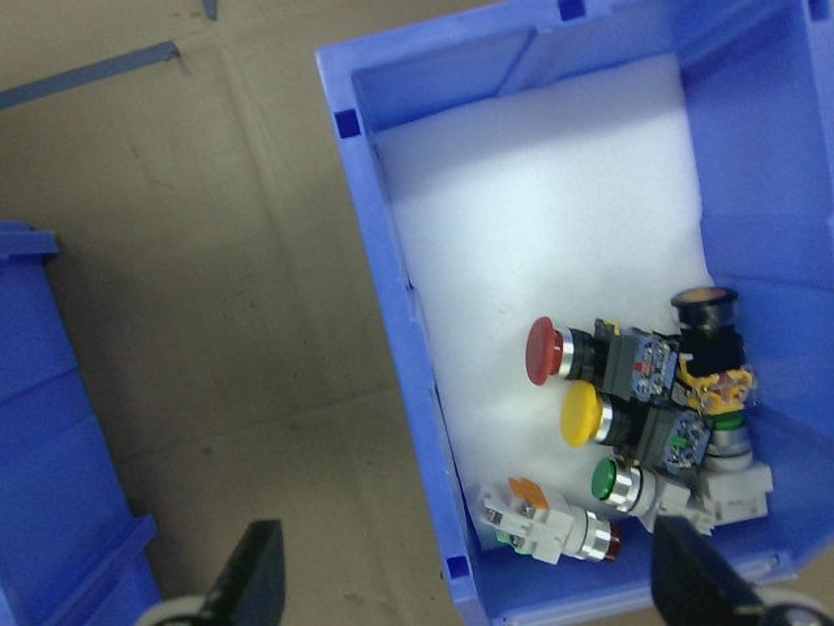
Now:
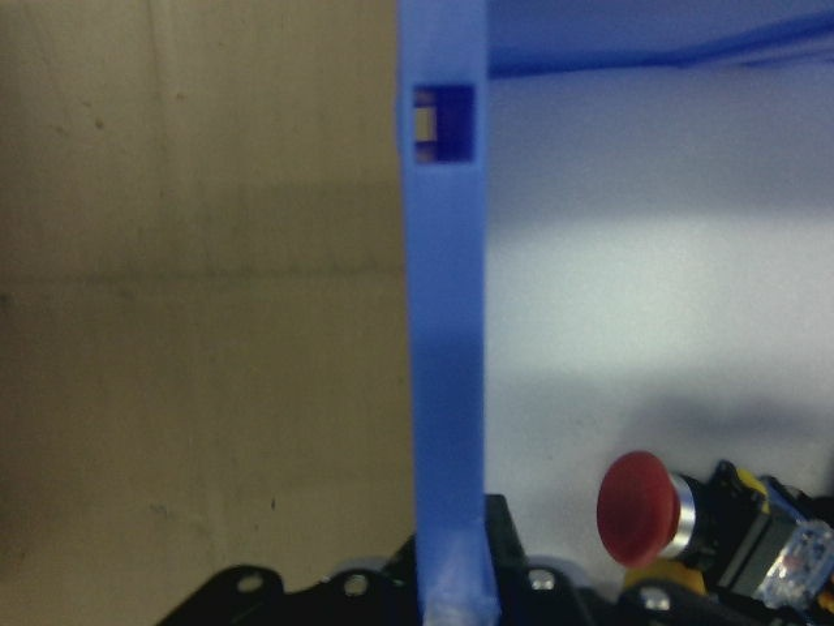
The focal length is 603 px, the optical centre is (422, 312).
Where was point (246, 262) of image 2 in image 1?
[379, 380]
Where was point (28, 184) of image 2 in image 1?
[209, 361]
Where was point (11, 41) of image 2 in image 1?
[181, 263]
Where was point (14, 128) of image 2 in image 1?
[194, 323]
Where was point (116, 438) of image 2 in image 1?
[307, 544]
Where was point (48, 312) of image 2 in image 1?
[240, 454]
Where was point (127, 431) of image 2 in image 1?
[314, 536]
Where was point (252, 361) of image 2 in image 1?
[399, 458]
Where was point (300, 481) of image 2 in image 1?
hidden
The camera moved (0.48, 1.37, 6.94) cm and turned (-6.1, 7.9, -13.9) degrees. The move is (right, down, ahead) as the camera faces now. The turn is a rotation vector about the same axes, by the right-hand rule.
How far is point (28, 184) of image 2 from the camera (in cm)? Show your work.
Match in image 1: (209, 361)
Lens distortion: small
With the camera's turn undone = (209, 361) rotated by (6.1, -7.9, 13.9) degrees = (112, 232)
Parallax in x = 112 − 28 = 84 px
Pixels from centre = 112 − 422 = -310 px
Depth = (focal length × move right − pixels from centre × move ahead) ÷ parallax = (603 × 0.48 − (-310) × 6.94) ÷ 84 = (289.44 − (-2151.4)) ÷ 84 = 2440.84 ÷ 84 = 29.1 cm
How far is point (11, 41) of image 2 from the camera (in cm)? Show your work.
Match in image 1: (181, 263)
Lens distortion: small
With the camera's turn undone = (181, 263) rotated by (6.1, -7.9, 13.9) degrees = (102, 120)
Parallax in x = 102 − 11 = 91 px
Pixels from centre = 102 − 422 = -320 px
Depth = (focal length × move right − pixels from centre × move ahead) ÷ parallax = (603 × 0.48 − (-320) × 6.94) ÷ 91 = (289.44 − (-2220.8)) ÷ 91 = 2510.24 ÷ 91 = 27.6 cm
